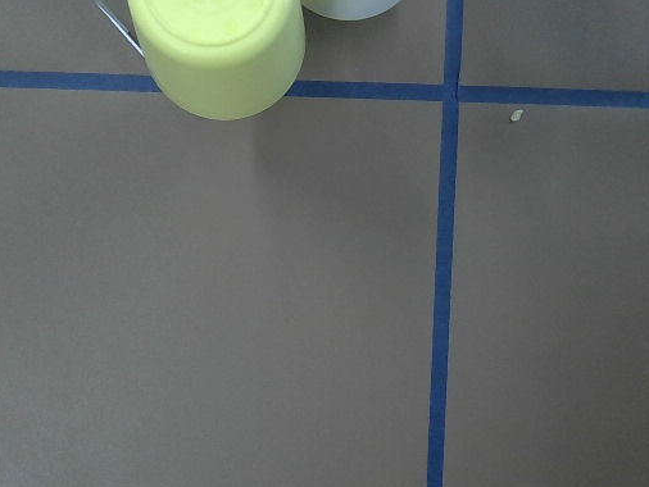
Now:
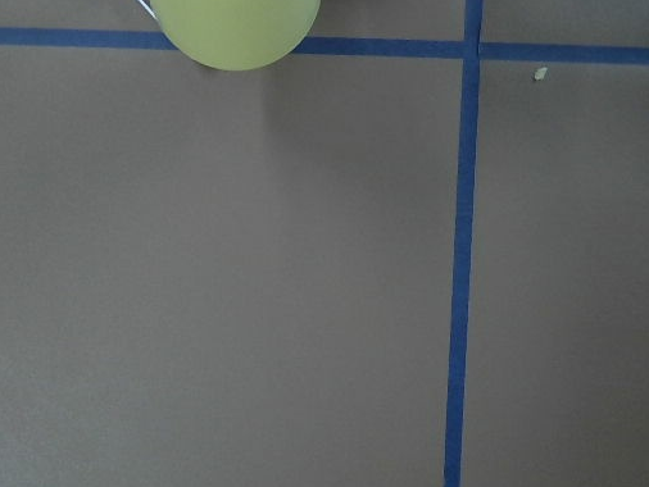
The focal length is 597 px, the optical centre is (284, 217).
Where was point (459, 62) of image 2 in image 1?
[439, 104]
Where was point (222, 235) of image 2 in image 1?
[214, 268]
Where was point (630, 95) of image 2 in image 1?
[602, 135]
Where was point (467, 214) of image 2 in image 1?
[448, 249]
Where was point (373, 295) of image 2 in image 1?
[359, 326]
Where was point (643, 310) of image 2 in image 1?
[617, 341]
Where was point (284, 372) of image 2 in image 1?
[273, 400]
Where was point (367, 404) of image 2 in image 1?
[353, 430]
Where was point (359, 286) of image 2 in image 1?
[345, 317]
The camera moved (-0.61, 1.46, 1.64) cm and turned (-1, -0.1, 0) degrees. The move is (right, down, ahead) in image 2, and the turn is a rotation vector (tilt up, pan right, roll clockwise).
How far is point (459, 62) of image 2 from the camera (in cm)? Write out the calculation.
Same point in image 1: (439, 104)
Lens distortion: small
With the camera's turn undone = (439, 104) rotated by (1, 0.1, 0) degrees = (441, 93)
Disparity in y = 93 - 62 = 31 px
Pixels from centre = 93 - 217 = -124 px
Depth = (focal length * move down - pixels from centre * move ahead) / disparity = (597 * 1.46 - (-124) * 1.64) / 31 = (871.62 - (-203.36)) / 31 = 1074.98 / 31 = 34.7 cm
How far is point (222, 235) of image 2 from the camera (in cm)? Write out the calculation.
Same point in image 1: (214, 268)
Lens distortion: small
With the camera's turn undone = (214, 268) rotated by (1, 0.1, 0) degrees = (215, 258)
Disparity in y = 258 - 235 = 23 px
Pixels from centre = 258 - 217 = 41 px
Depth = (focal length * move down - pixels from centre * move ahead) / disparity = (597 * 1.46 - 41 * 1.64) / 23 = (871.62 - 67.24) / 23 = 804.38 / 23 = 35.0 cm
